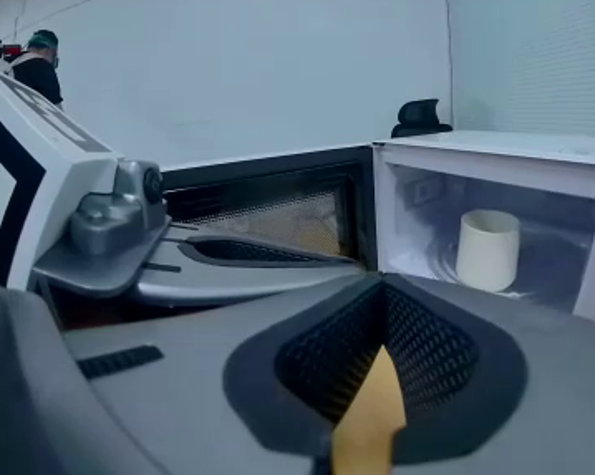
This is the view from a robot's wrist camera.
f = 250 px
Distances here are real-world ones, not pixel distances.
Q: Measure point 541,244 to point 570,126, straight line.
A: I'd say 72.9 cm.
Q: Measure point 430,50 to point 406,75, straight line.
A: I'd say 29.8 cm.
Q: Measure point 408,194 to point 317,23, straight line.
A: I'd say 167.3 cm.
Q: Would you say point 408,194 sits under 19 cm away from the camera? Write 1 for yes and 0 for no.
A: 0
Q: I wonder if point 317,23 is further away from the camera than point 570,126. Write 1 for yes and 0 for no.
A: 1
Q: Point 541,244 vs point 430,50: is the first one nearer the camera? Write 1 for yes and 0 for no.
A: 1
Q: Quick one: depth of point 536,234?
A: Approximately 36.4 cm.
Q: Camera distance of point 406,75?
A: The camera is 143.6 cm from point 406,75.
